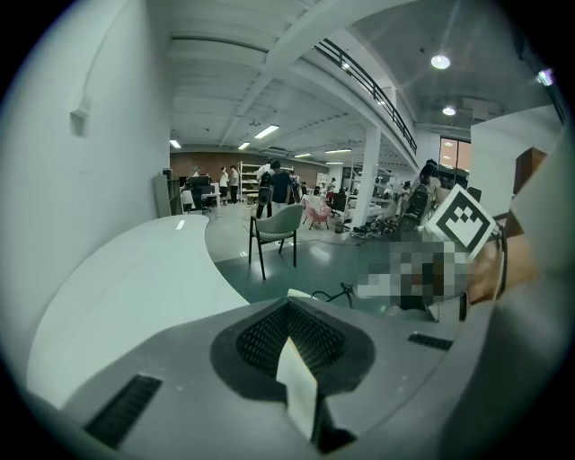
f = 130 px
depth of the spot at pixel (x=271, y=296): 118.3 centimeters
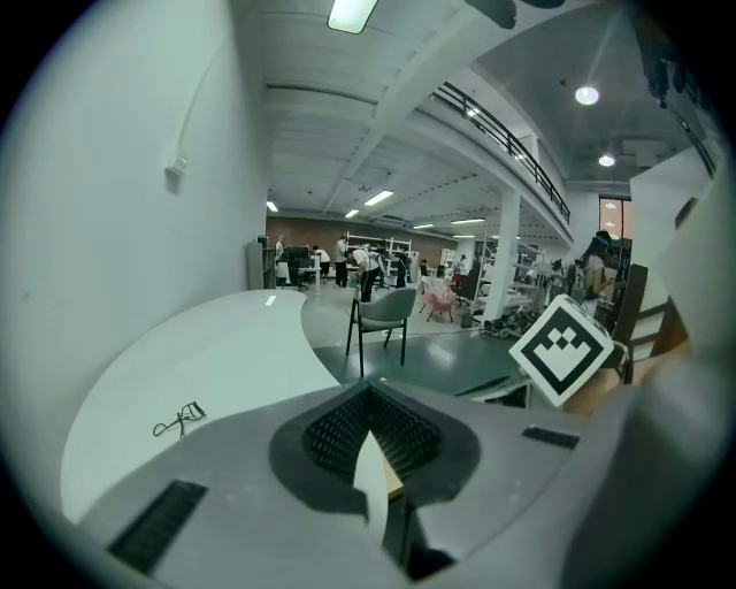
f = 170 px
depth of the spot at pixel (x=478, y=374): 149.6 centimeters
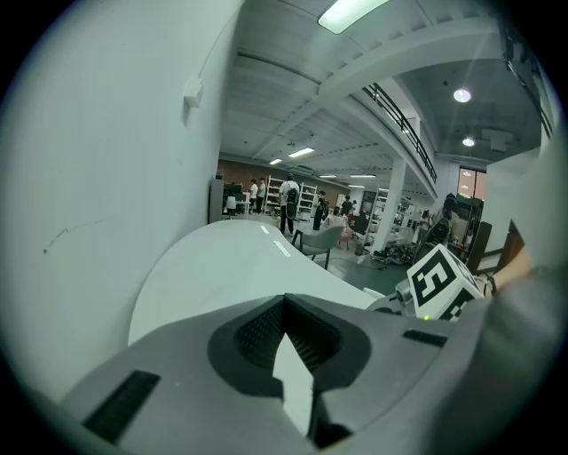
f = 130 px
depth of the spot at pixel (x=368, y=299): 34.7 centimeters
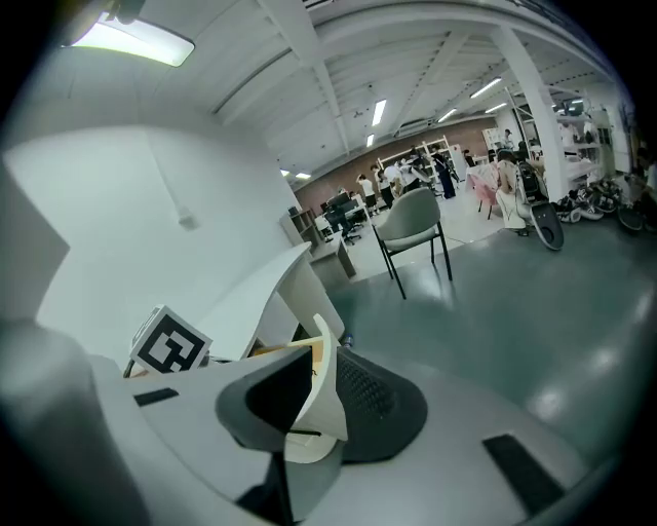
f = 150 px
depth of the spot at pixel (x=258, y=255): 129.0 centimeters
